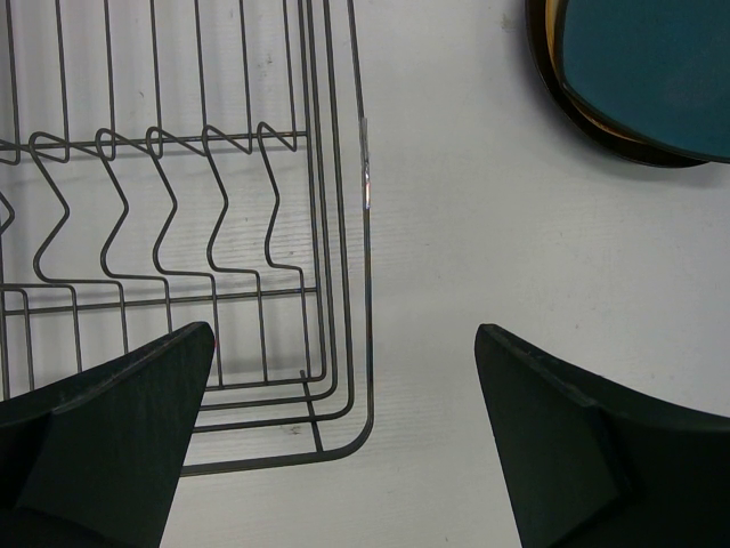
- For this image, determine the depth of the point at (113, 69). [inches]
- Roughly 12.4 inches.
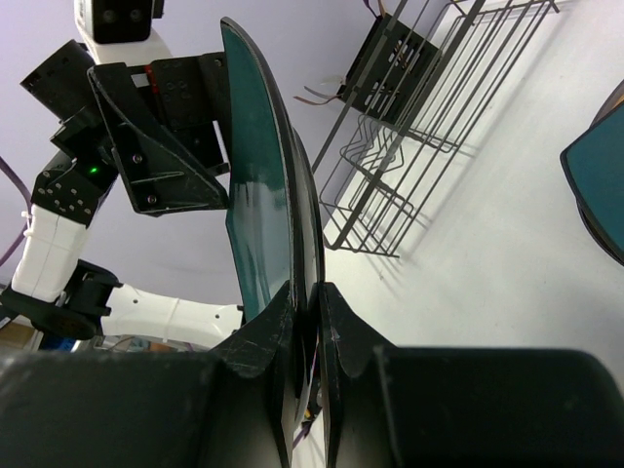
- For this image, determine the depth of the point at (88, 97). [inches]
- Roughly 11.9 inches.
